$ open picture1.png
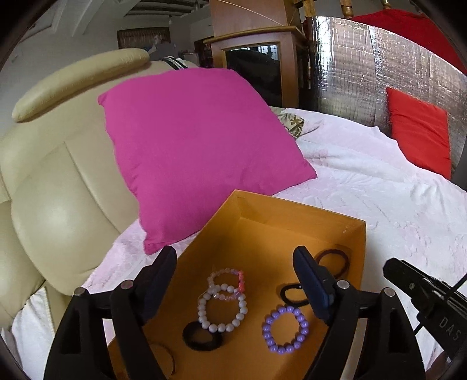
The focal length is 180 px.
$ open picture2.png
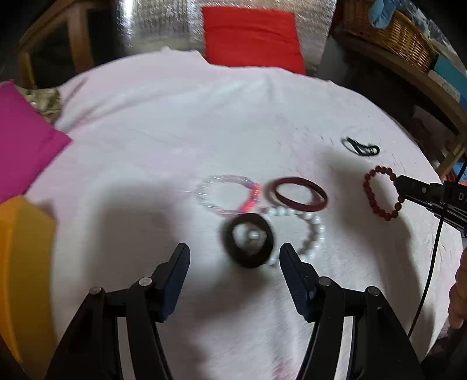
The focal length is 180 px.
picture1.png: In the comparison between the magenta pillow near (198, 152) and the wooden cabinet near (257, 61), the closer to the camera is the magenta pillow.
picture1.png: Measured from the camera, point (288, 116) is 429 mm away.
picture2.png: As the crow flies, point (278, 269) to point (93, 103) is 477 mm.
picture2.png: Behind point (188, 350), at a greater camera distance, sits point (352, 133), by 157 mm.
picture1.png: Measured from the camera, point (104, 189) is 282 mm away.
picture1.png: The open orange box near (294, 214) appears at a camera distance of 243 mm.
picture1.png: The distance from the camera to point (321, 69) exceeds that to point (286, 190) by 285 mm.
